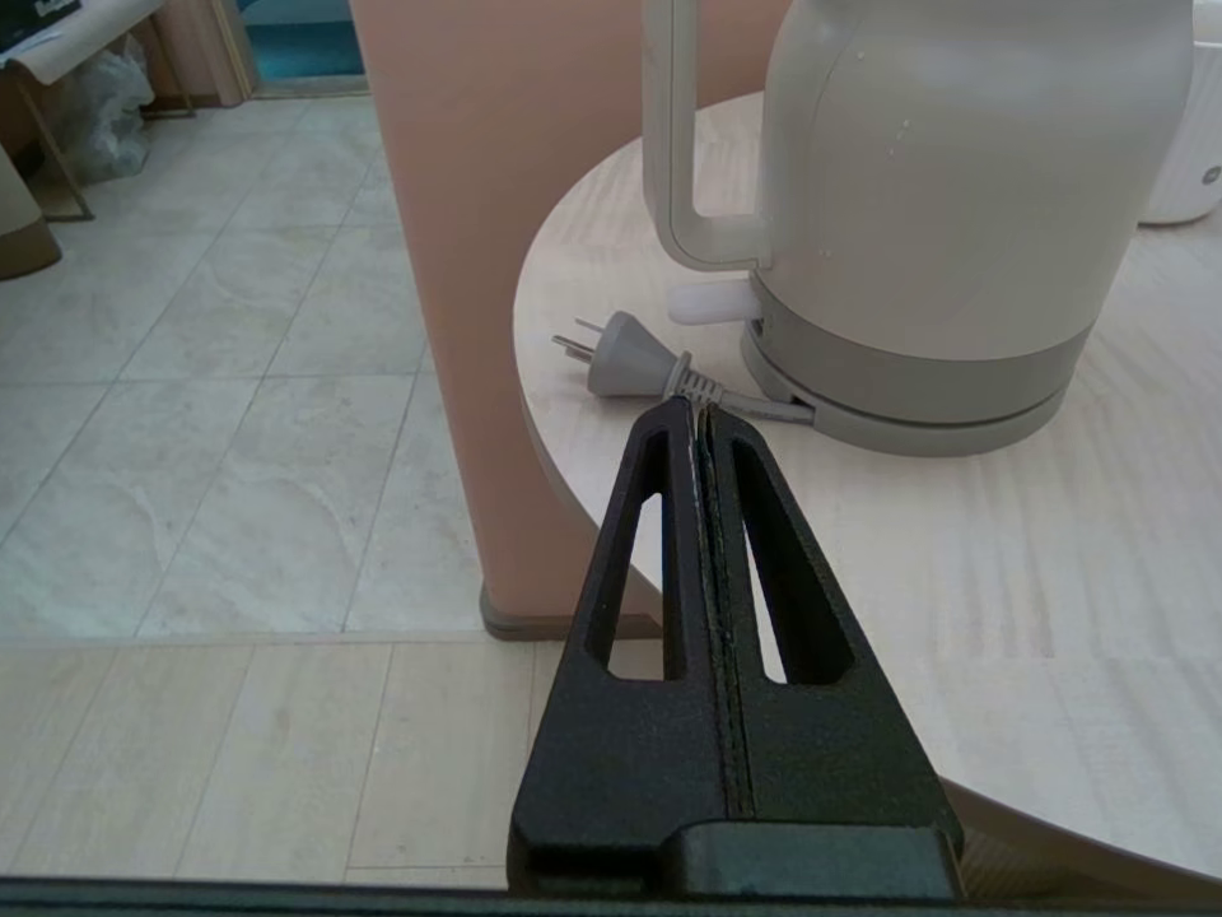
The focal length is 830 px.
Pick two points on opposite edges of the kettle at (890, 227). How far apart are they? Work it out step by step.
Actual span ≈ 16.5 cm
Edges: (656, 227), (1134, 227)
Span in pixels = 1134 - 656 = 478 px
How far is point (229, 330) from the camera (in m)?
1.679
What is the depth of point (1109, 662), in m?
0.262
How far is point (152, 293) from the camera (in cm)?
177.4
